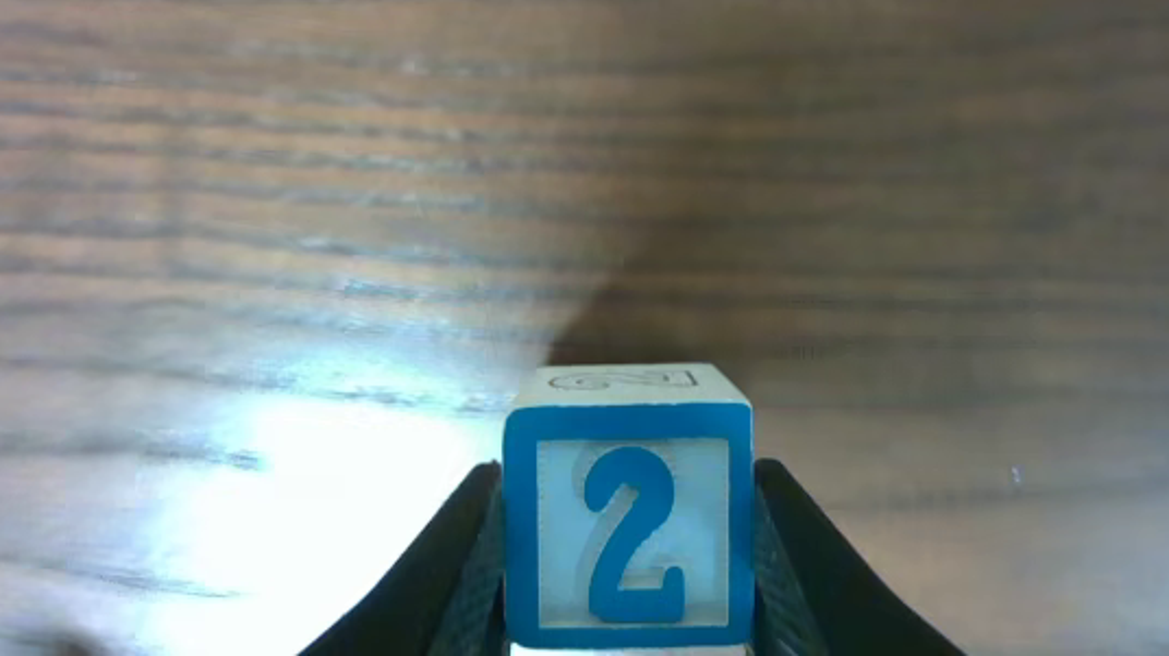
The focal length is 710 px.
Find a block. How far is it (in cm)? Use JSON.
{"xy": [627, 434], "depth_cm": 8.1}
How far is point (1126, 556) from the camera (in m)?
0.120
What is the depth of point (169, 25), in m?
0.111
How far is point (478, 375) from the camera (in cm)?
11.8
